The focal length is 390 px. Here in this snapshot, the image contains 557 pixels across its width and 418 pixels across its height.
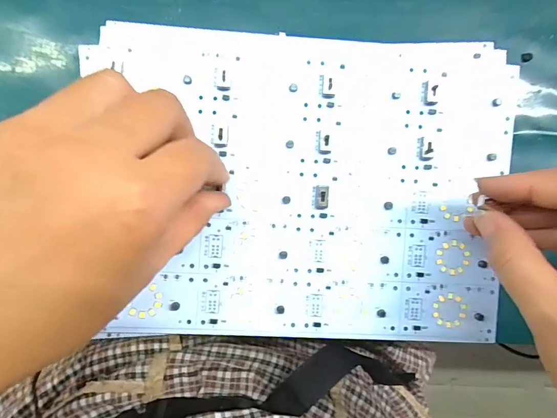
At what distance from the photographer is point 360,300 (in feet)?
0.763

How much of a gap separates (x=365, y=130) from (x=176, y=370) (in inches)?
8.62

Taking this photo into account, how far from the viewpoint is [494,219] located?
0.622 feet

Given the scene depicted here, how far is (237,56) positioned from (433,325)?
196 millimetres

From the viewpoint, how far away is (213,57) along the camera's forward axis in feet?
0.727

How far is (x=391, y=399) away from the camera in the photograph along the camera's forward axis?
38.8 centimetres

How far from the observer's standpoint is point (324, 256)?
23.0 centimetres

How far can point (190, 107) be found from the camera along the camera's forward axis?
222 millimetres

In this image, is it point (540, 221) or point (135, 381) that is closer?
point (540, 221)

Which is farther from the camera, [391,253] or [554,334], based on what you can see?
[391,253]

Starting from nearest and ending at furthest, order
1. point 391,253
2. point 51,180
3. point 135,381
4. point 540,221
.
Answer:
1. point 51,180
2. point 540,221
3. point 391,253
4. point 135,381

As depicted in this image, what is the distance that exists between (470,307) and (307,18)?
0.236 meters

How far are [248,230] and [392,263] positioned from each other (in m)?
0.088

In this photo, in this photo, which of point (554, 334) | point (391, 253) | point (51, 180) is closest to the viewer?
point (51, 180)

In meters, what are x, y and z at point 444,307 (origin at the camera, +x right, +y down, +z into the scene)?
(0.100, 0.059, 0.236)

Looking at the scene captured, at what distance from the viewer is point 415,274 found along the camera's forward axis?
0.234 meters

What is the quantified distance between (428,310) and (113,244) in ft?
0.607

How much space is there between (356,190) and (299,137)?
4.6 cm

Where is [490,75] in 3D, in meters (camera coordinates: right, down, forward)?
(0.124, -0.078, 0.229)

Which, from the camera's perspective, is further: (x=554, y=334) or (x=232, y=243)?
(x=232, y=243)

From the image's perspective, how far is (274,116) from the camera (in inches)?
8.87

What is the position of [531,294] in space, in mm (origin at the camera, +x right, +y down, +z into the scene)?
(109, 37, 168)

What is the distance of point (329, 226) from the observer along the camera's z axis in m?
0.230
